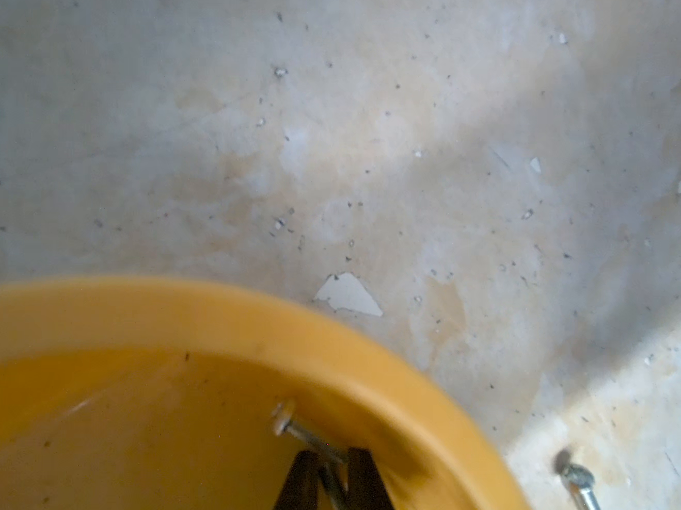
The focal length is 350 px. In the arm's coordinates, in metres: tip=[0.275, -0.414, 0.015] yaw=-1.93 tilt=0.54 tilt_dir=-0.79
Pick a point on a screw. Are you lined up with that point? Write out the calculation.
Screw: at (577, 476)
Going straight down, the gripper lands at: (346, 463)
Gap right in the picture: about 0.077 m
Gap up in the picture: about -0.014 m
Picture right, in the arm's axes = (cos(yaw), sin(yaw)) = (cos(-1.93), sin(-1.93)) = (-0.352, -0.936)
Picture up, in the arm's axes = (-sin(yaw), cos(yaw)) = (0.936, -0.352)
Move = gap right * picture right + gap up * picture up = 0.077 * (-0.352, -0.936) + (-0.014) * (0.936, -0.352) = (-0.040, -0.067) m
Target = tip + move = (0.275, -0.414) + (-0.040, -0.067) = (0.235, -0.481) m
Length of the move = sqrt((-0.040)^2 + (-0.067)^2) = 0.078 m
Lined up (within 0.02 m)? 0.078 >= 0.02, so no
